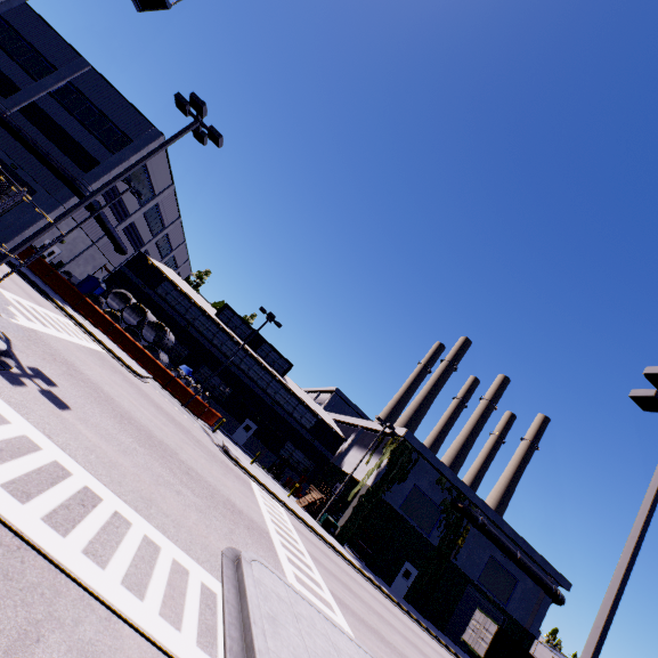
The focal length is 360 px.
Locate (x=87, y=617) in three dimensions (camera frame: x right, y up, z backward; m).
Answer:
(-2.74, -3.26, -4.21)

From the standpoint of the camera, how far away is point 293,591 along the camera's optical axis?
988cm

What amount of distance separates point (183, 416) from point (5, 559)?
2208 cm

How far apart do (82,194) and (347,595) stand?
31.3m

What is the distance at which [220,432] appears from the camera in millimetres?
34535

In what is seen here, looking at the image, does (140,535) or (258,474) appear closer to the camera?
(140,535)

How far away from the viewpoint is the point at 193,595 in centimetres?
638

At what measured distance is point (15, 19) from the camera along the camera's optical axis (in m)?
28.8

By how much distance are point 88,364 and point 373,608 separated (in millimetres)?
17914

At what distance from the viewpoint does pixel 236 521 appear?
12.6 meters

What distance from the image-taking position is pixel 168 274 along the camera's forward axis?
39.7 m

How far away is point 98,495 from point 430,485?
1259 inches

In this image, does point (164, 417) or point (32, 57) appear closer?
point (164, 417)

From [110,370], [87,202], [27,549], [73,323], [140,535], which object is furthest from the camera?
[73,323]

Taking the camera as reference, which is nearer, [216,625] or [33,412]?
[216,625]

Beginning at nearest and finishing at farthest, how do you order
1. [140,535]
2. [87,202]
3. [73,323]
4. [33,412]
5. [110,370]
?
[140,535]
[33,412]
[87,202]
[110,370]
[73,323]

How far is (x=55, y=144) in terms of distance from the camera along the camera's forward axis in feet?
92.8

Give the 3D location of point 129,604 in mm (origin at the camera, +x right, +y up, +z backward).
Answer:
(-2649, -3648, -4930)

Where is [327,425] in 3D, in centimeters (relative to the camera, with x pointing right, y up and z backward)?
(-18, -1071, -4085)

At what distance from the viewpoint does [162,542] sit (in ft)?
23.5

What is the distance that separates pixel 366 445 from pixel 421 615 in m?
14.4

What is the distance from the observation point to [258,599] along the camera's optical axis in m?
7.53

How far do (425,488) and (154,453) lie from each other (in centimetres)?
2781
